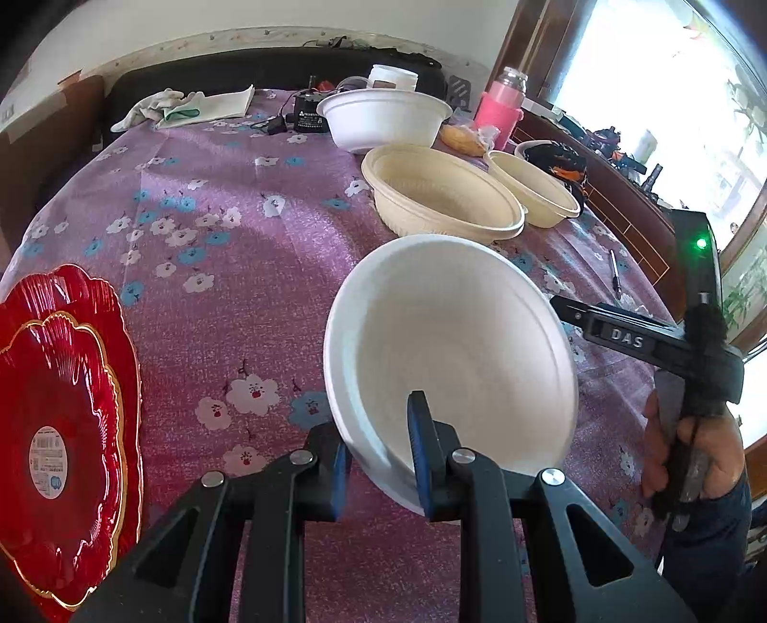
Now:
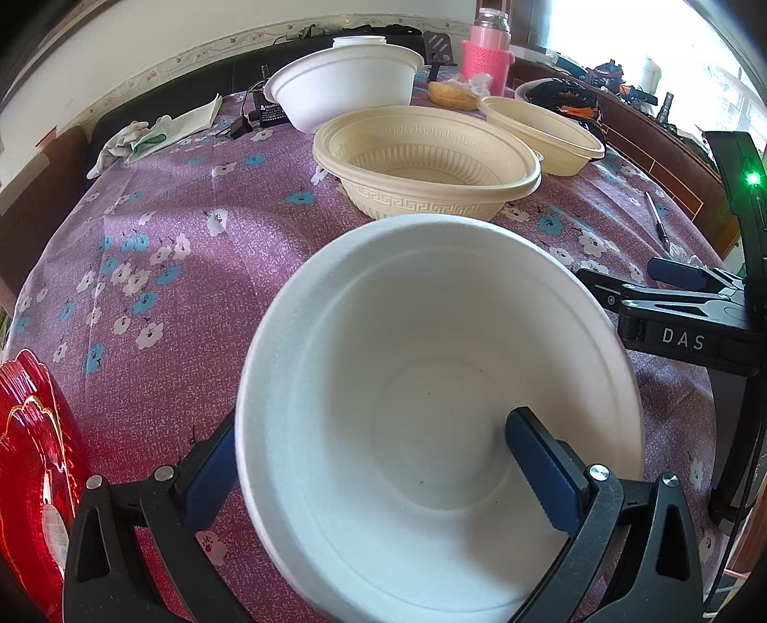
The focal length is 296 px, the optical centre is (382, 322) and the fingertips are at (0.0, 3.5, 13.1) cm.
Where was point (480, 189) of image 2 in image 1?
[477, 227]
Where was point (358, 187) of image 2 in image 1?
[395, 206]
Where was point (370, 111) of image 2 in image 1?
[403, 147]
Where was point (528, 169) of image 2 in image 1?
[515, 219]
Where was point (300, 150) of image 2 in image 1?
[335, 163]
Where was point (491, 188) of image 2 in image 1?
[485, 228]
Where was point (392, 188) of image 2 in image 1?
[420, 213]
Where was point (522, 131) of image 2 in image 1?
[515, 186]
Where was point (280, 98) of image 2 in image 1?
[329, 116]
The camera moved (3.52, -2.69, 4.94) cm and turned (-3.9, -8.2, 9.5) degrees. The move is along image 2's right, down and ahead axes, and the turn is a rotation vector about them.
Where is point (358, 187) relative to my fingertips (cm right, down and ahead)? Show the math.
In image 1: (395, 206)
Lens distortion: small
Corrected for the turn = (395, 206) rotated by (3.9, 8.2, -9.5) degrees = (417, 176)
Parallax in x = 417 − 358 = 59 px
Pixels from centre = 417 − 382 = 35 px
Depth = (focal length × move right − pixels from centre × move ahead) / parallax = (296 × 3.52 − 35 × 4.94) / 59 = (1041.92 − 172.9) / 59 = 869.02 / 59 = 14.7 cm
Right of the camera ≈ -1.3 cm
Down from the camera ≈ -7.3 cm
From the fingertips = (right, down, depth) − fingertips = (-1.3, -7.3, 14.7) − (0.0, 3.5, 13.1) = (-1.3, -10.8, 1.6) cm
Would the fingertips close on that exact spot? no
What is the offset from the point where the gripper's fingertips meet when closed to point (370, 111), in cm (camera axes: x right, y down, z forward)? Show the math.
In image 1: (403, 147)
Lens distortion: large, but it has little effect on this depth
Corrected for the turn = (403, 147) rotated by (3.9, 8.2, -9.5) degrees = (415, 111)
Parallax in x = 415 − 370 = 45 px
Pixels from centre = 415 − 382 = 33 px
Depth = (focal length × move right − pixels from centre × move ahead) / parallax = (296 × 3.52 − 33 × 4.94) / 45 = (1041.92 − 163.02) / 45 = 878.9 / 45 = 19.5 cm
Right of the camera ≈ -0.9 cm
Down from the camera ≈ -17.2 cm
From the fingertips = (right, down, depth) − fingertips = (-0.9, -17.2, 19.5) − (0.0, 3.5, 13.1) = (-0.9, -20.7, 6.4) cm
Would the fingertips close on that exact spot? no
